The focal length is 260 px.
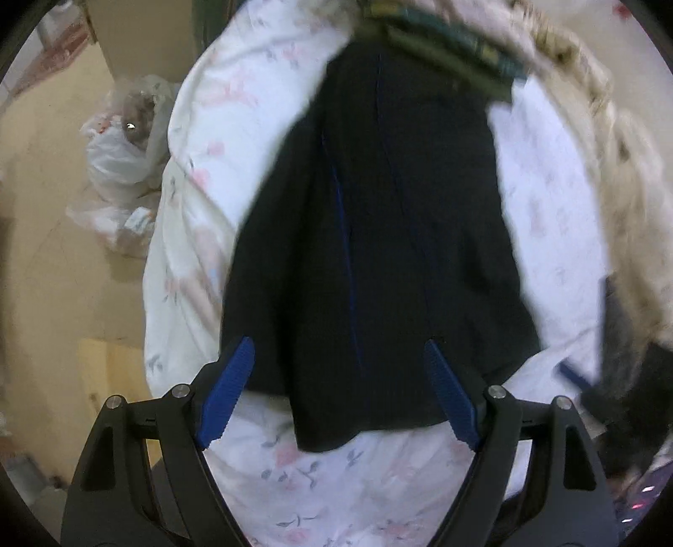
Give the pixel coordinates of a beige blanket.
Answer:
(618, 139)

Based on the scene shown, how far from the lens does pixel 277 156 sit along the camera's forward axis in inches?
7.14

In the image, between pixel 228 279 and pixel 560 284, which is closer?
pixel 228 279

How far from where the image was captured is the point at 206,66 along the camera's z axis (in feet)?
0.584

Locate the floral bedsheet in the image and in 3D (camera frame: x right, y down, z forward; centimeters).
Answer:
(319, 475), at (-1.4, 16.1, 15.9)

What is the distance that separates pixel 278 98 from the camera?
0.628 ft

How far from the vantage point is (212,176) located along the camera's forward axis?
6.71 inches

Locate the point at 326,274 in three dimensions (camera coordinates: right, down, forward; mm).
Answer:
(-7, 2, 181)

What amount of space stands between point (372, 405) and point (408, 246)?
132mm

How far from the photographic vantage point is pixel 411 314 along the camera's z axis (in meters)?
0.203

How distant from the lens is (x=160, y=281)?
0.621 ft

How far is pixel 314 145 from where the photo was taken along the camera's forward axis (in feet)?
0.638

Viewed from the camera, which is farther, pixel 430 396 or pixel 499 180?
pixel 499 180

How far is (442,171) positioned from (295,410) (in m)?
0.264

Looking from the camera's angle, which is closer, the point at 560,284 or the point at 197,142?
the point at 197,142

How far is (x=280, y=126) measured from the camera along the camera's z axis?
7.42 inches

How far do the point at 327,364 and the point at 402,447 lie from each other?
0.121 meters

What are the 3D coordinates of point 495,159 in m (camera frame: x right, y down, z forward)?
(0.222, -0.158, 0.290)

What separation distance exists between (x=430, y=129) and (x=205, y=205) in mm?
251
